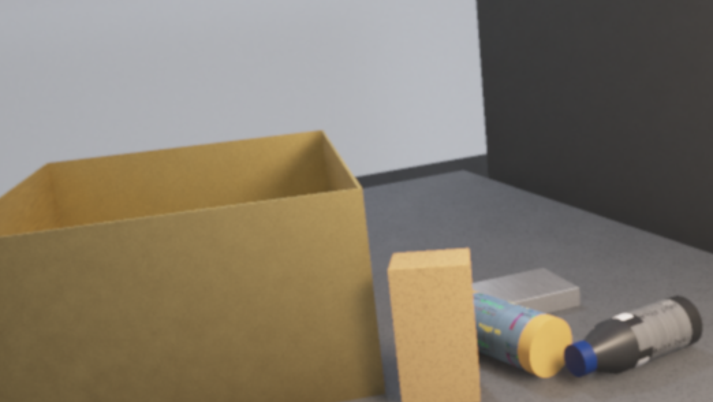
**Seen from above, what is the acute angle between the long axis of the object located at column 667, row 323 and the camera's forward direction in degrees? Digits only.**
66

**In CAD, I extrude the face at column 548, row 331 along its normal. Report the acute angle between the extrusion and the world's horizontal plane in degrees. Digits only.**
1

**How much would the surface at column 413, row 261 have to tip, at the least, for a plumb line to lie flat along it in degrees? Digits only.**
89

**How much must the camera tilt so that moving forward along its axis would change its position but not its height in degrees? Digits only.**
13

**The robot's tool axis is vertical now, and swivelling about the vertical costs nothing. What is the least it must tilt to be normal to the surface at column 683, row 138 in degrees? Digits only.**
90

